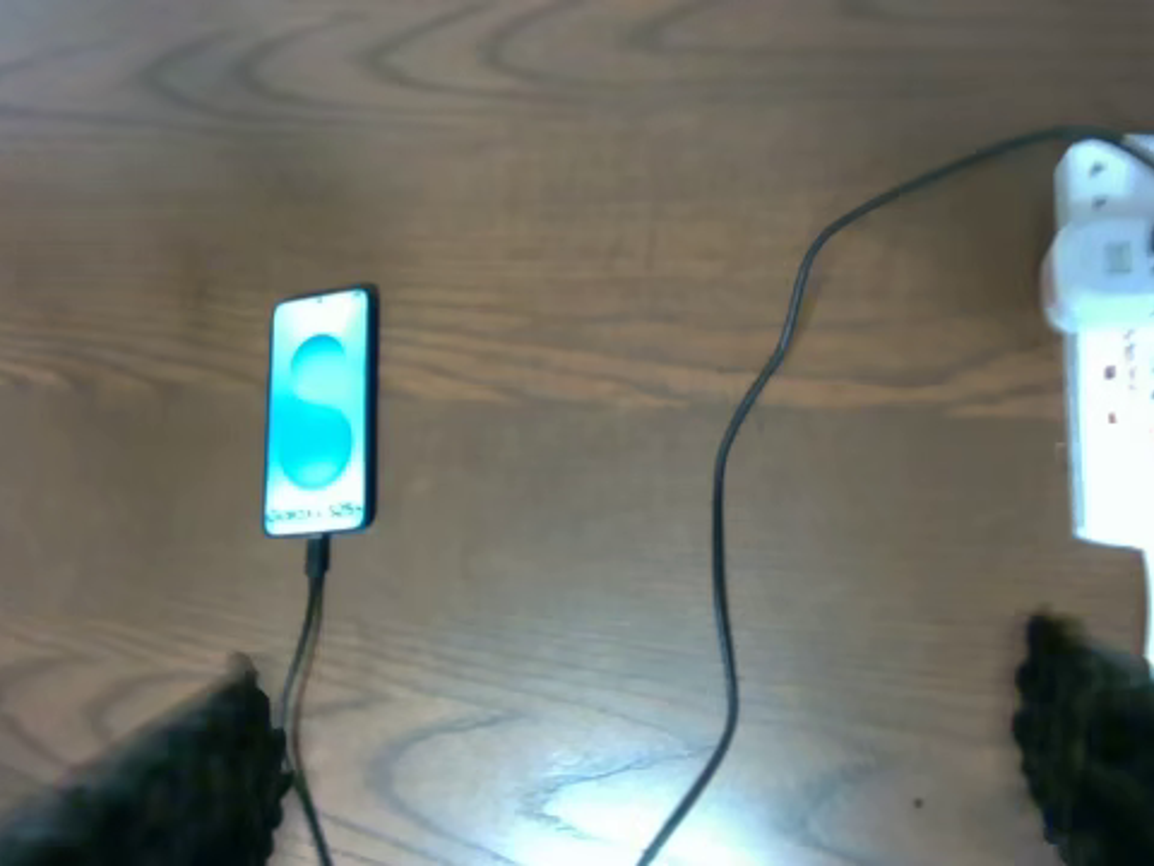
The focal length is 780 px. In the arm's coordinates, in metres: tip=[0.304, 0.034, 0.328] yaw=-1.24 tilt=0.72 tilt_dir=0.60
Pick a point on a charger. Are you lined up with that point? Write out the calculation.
Charger: at (720, 573)
Where the gripper would land if lowered straight down: (764, 655)
Offset right in the picture ≈ -0.022 m
Offset up in the picture ≈ 0.043 m
Picture right, in the arm's axes = (cos(yaw), sin(yaw)) = (cos(-1.24), sin(-1.24)) = (0.325, -0.946)
Picture up, in the arm's axes = (-sin(yaw), cos(yaw)) = (0.946, 0.325)
Move = offset right × picture right + offset up × picture up = -0.022 × (0.325, -0.946) + 0.043 × (0.946, 0.325) = (0.034, 0.035) m
Goal = tip + move = (0.304, 0.034) + (0.034, 0.035) = (0.338, 0.069) m
Length of the move = √(0.034² + 0.035²) = 0.049 m
Lined up (within 0.02 m)? 0.049 ≥ 0.02, so no
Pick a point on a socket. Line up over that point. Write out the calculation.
Socket: at (1152, 362)
Where the gripper would land if lowered straight down: (764, 655)
Offset right in the picture ≈ 0.190 m
Offset up in the picture ≈ 0.138 m
Picture right, in the arm's axes = (cos(yaw), sin(yaw)) = (cos(-1.24), sin(-1.24)) = (0.325, -0.946)
Picture up, in the arm's axes = (-sin(yaw), cos(yaw)) = (0.946, 0.325)
Move = offset right × picture right + offset up × picture up = 0.190 × (0.325, -0.946) + 0.138 × (0.946, 0.325) = (0.192, -0.135) m
Goal = tip + move = (0.304, 0.034) + (0.192, -0.135) = (0.496, -0.101) m
Length of the move = √(0.192² + (-0.135)²) = 0.235 m
Lined up already (within 0.02 m)? 0.235 ≥ 0.02, so no
